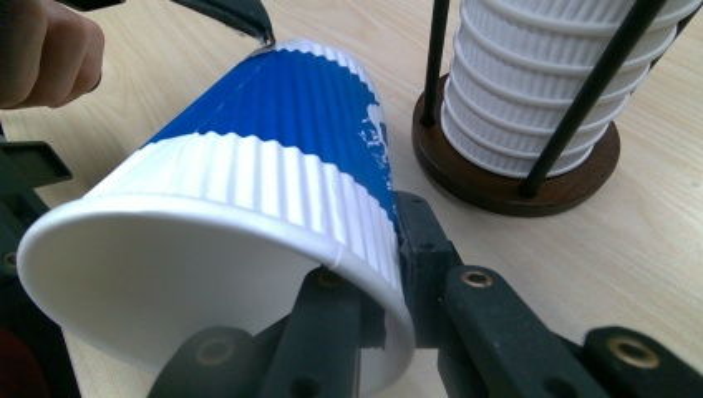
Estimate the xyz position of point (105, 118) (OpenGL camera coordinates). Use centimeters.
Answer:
(-16.5, 5.4, -24.1)

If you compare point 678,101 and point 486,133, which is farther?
point 678,101

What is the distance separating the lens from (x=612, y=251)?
6.49 inches

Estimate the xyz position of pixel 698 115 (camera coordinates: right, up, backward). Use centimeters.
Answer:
(20.1, 4.8, -20.7)

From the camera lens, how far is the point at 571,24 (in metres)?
0.113

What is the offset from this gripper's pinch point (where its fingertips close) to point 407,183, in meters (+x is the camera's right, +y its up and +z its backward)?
(0.021, 0.015, -0.082)

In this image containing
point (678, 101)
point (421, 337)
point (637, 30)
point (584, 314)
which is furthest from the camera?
point (678, 101)

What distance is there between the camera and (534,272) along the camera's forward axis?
0.162 metres

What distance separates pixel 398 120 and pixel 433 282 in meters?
0.160

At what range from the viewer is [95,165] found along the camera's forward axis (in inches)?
8.55

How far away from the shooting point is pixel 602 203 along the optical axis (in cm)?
17.9

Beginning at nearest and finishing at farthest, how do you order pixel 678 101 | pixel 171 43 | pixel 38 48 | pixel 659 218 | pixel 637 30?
pixel 637 30
pixel 38 48
pixel 659 218
pixel 678 101
pixel 171 43

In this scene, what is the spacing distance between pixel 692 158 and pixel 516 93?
0.129 meters

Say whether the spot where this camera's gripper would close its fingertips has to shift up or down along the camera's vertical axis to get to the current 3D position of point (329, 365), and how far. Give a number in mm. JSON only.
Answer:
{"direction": "down", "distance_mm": 17}

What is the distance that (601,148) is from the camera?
18.3 centimetres

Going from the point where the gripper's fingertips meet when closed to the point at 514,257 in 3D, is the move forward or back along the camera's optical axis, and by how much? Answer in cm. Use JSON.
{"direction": "forward", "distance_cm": 5.4}

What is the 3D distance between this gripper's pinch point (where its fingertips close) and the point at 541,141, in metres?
0.090

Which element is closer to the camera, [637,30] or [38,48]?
[637,30]

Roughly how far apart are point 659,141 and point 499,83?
125 mm

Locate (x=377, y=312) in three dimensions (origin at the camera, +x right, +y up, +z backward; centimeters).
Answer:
(0.5, -2.2, -7.1)

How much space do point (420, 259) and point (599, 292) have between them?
4.98 inches

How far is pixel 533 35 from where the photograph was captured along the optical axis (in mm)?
122

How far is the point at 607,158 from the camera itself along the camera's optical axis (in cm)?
18.1

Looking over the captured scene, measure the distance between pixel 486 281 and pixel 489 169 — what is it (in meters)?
0.122

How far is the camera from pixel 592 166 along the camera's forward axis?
178 millimetres

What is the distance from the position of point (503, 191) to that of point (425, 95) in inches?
2.46

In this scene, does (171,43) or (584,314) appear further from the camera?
(171,43)
